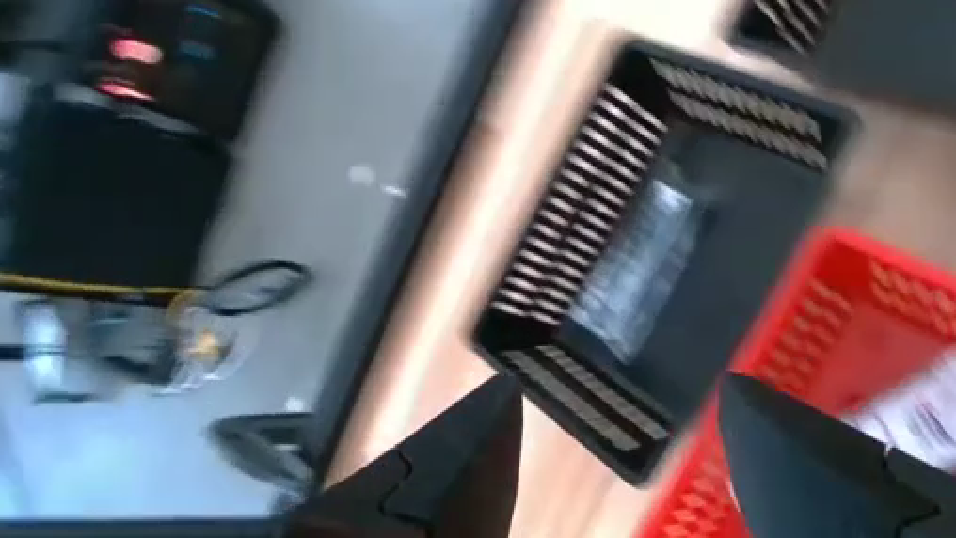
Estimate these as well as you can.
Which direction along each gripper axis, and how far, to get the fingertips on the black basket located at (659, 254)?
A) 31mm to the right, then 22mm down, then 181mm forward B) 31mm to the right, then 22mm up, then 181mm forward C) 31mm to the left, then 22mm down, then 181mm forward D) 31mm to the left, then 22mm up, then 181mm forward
A) 31mm to the right, then 22mm down, then 181mm forward
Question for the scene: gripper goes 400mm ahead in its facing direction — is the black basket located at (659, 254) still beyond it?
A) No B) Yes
A) No
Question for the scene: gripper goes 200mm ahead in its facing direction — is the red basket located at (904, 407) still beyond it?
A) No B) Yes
A) No
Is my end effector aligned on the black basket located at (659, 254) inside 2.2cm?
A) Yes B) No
B) No
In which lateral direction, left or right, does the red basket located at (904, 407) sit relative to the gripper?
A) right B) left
A) right
